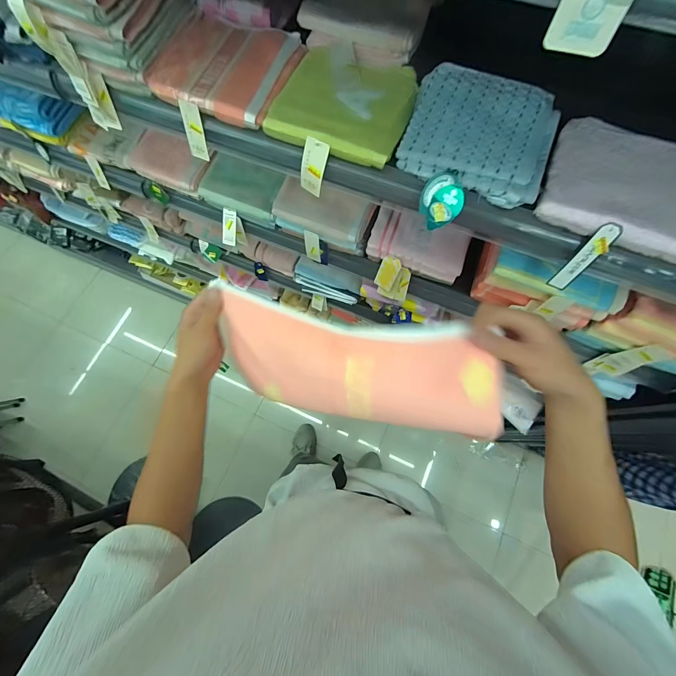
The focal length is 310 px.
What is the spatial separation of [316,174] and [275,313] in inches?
9.12

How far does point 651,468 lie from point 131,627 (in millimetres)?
996

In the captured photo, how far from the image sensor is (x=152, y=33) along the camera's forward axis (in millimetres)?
462

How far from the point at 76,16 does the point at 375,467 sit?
1.549m

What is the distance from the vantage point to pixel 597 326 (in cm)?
52.5

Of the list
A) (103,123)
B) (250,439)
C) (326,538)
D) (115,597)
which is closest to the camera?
(115,597)

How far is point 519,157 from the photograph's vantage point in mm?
397

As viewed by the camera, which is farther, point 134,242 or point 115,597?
point 134,242

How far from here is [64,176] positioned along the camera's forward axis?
3.274 ft

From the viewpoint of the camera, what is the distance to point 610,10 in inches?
7.83

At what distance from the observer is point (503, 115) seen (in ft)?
1.374

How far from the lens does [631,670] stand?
9.30 inches

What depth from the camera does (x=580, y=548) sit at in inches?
13.65

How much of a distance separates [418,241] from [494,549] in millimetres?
1482

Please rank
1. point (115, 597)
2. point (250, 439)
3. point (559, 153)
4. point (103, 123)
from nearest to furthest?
1. point (115, 597)
2. point (559, 153)
3. point (103, 123)
4. point (250, 439)

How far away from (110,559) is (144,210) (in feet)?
3.251

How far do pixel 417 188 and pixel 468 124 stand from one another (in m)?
0.103

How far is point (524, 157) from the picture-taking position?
0.398 m

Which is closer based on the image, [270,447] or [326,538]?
[326,538]

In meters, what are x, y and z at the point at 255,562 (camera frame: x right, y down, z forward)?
(-0.082, 0.224, 0.310)

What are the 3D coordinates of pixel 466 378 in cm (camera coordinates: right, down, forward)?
(14.0, 4.4, 33.8)

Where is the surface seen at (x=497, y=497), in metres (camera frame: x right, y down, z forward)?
(0.731, 0.736, 1.429)

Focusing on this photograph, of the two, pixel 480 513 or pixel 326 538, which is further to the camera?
pixel 480 513
